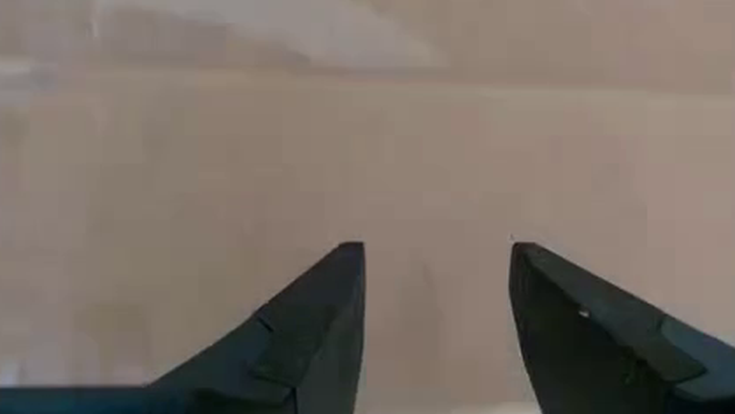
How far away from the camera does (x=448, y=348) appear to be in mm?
364

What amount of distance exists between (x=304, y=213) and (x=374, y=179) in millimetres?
51

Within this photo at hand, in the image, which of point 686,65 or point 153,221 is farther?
point 686,65

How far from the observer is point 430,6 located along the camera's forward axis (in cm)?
40.7

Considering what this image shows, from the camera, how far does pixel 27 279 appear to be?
32.8cm

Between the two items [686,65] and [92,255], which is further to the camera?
[686,65]

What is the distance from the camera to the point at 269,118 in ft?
1.219

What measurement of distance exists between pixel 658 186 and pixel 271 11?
0.309 m

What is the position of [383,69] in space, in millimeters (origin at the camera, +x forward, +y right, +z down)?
(393, 12, -96)

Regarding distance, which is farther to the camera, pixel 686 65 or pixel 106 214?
pixel 686 65

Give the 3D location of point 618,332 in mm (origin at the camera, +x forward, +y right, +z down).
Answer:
(69, 31, 15)

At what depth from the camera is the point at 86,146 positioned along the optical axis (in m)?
0.347

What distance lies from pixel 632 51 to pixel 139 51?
0.363m

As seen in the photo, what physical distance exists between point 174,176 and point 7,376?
13.8 centimetres

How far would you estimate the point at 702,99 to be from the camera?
438mm

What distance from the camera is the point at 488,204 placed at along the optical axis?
38.9 cm

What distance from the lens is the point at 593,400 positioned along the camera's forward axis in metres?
0.074

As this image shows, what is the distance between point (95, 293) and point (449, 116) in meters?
0.249

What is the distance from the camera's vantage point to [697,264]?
40.8cm

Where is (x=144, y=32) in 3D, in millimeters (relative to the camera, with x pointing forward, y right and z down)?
(367, -144, -113)

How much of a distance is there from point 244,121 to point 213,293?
0.359 feet
